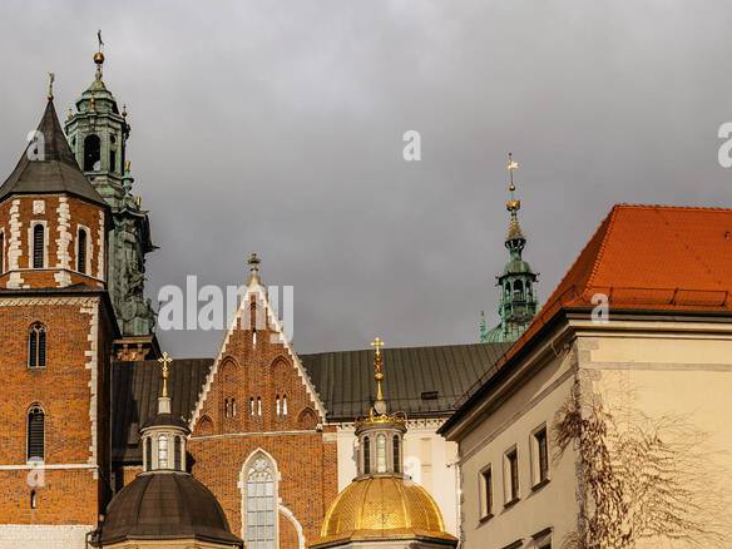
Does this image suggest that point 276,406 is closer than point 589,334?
No

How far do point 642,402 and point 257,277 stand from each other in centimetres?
3867

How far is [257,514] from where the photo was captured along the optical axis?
68375 millimetres

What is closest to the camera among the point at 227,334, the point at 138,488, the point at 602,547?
the point at 602,547

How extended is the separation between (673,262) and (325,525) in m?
25.6

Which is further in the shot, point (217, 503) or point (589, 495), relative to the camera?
point (217, 503)

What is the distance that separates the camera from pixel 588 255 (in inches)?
1545

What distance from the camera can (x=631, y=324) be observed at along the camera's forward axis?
114 ft

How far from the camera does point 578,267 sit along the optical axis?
3971 cm

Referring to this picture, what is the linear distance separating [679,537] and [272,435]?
123ft

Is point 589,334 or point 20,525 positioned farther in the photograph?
point 20,525

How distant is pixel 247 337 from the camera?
231 ft

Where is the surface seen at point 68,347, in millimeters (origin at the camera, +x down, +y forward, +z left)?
(3043, 63375, 12437)

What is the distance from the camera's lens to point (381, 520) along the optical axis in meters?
57.5

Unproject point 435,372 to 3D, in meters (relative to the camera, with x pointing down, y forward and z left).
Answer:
(4.78, 74.84, -3.35)

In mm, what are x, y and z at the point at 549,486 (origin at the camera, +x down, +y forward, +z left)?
(4959, 36054, -4264)

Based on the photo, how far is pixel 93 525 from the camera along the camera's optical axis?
200 feet

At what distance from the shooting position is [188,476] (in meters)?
61.8

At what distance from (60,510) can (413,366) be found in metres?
21.0

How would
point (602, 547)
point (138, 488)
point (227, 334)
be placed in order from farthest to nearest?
point (227, 334)
point (138, 488)
point (602, 547)

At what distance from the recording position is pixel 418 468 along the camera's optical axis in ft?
228

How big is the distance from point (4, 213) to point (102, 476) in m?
12.2

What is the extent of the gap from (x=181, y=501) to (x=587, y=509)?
28.8 m
